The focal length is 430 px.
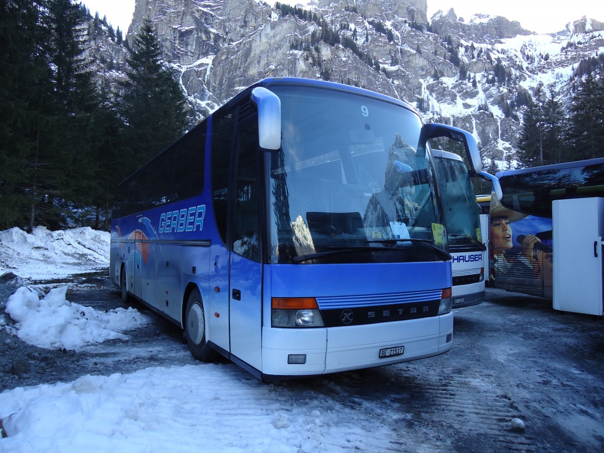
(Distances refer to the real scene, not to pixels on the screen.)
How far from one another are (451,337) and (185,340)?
3.75m

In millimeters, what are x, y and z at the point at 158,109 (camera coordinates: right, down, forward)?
(-11789, -9559, 34906)

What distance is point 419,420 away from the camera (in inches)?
153

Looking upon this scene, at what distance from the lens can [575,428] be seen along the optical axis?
3.90 metres

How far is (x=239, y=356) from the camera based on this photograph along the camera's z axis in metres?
4.23

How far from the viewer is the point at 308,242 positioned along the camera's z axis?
3.76 metres

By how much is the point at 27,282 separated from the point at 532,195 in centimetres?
1435

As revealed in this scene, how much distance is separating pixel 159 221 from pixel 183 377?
3553mm

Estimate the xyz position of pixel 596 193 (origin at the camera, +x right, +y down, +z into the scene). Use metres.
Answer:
(6.87, -0.77, 9.92)

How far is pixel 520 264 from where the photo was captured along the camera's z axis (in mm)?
10203

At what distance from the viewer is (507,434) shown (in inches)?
145

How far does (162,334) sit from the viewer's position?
279 inches

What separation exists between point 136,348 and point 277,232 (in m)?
3.58

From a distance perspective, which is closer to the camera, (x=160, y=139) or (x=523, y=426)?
(x=523, y=426)

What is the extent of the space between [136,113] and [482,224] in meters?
30.8

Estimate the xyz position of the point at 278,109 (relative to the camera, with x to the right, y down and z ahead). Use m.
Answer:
(-0.20, -0.97, 3.53)

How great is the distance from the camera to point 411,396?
4.47 meters

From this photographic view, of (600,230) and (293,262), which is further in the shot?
(600,230)

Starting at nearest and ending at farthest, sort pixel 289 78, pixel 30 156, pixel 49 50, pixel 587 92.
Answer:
pixel 289 78, pixel 30 156, pixel 49 50, pixel 587 92

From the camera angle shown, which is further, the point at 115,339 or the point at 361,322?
the point at 115,339

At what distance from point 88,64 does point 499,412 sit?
3781 centimetres

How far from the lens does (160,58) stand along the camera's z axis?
39062 mm

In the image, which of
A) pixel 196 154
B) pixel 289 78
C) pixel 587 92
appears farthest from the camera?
pixel 587 92
